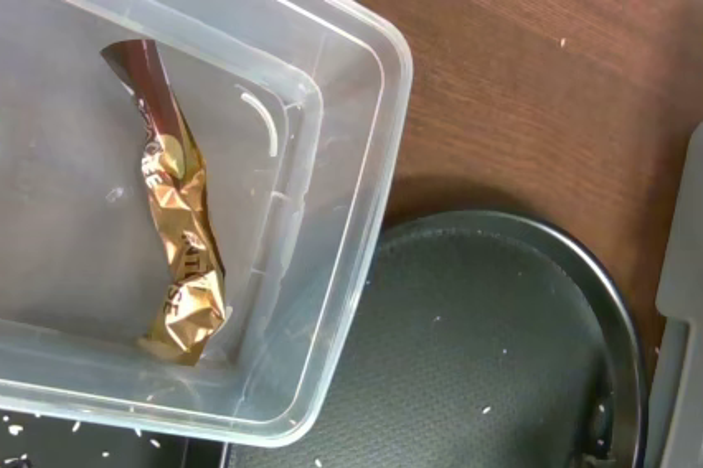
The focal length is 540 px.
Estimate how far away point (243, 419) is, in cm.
22.3
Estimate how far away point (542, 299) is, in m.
0.406
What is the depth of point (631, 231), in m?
0.442
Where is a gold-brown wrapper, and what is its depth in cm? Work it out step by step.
Location: (190, 320)
Edges: (147, 40), (190, 363)
Size in pixels = √((190 - 147)² + (363 - 40)²) = 326 px
Real size ≈ 15.8 cm
Distance from the camera = focal length × real size / size in pixels = 540 × 15.8 / 326 = 26.2 cm
